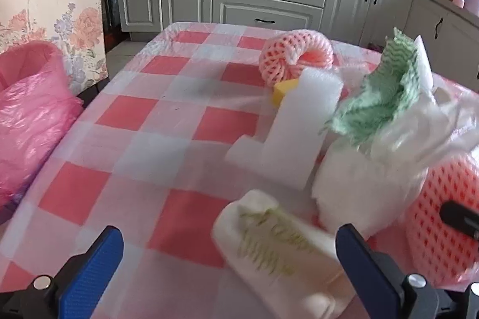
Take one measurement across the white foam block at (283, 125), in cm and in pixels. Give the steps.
Physical size ≈ 8.3 cm
Edges: (264, 177), (305, 68)
Size in the image = sqrt((305 - 264)^2 + (177 - 68)^2) = 116 px
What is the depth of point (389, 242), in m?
0.170
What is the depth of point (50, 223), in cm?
17.0
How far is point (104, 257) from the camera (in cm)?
9.2
